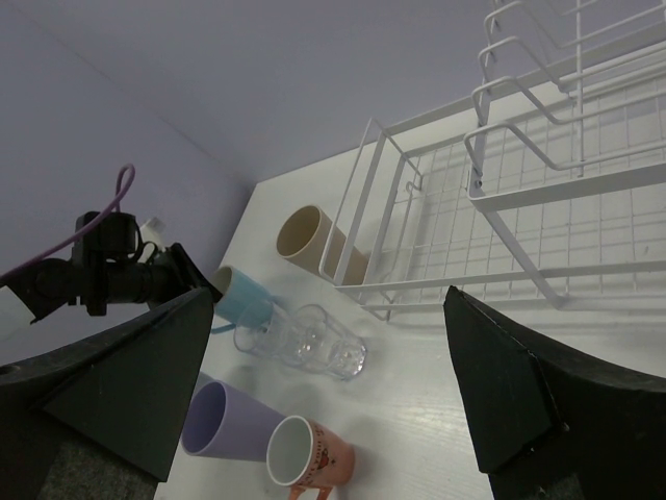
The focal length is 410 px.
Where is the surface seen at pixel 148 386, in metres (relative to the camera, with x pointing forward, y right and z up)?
(0.103, -0.049, -0.035)

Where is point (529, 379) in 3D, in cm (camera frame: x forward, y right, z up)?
(8.2, 3.8, -2.7)

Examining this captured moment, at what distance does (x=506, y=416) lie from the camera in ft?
0.306

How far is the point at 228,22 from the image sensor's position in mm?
658

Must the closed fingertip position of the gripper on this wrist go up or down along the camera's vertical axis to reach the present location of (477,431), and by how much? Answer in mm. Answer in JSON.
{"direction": "down", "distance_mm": 33}

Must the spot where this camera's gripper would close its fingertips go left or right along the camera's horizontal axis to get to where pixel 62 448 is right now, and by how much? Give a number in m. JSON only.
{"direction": "left", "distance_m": 0.045}

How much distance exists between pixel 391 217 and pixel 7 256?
2.189 ft

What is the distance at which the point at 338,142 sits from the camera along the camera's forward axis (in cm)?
84.2

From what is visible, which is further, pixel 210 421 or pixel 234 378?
pixel 234 378

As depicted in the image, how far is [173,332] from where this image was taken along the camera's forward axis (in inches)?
4.63

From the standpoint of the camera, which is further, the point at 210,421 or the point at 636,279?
the point at 210,421

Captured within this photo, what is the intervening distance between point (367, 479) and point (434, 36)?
58.5 centimetres

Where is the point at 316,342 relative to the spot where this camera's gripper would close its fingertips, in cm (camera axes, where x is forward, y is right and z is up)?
(41.0, -2.8, -11.1)

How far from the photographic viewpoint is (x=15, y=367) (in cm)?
7.9

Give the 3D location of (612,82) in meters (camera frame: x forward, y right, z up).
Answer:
(0.486, 0.326, 0.198)

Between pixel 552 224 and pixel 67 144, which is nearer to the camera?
pixel 552 224

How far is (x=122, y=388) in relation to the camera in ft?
0.300

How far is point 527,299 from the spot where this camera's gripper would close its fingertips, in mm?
354

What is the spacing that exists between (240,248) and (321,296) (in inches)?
13.47

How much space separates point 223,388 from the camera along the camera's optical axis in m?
0.508

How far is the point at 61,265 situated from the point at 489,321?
1.730 ft

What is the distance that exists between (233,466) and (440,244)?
44.1 cm

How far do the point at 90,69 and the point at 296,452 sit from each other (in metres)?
0.858

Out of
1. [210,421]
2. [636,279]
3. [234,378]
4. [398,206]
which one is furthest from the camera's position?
[234,378]

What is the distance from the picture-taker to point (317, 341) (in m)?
0.559

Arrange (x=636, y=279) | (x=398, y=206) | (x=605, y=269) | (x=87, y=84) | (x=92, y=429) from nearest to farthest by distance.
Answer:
(x=92, y=429) → (x=605, y=269) → (x=636, y=279) → (x=398, y=206) → (x=87, y=84)

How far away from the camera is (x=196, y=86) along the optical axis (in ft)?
2.673
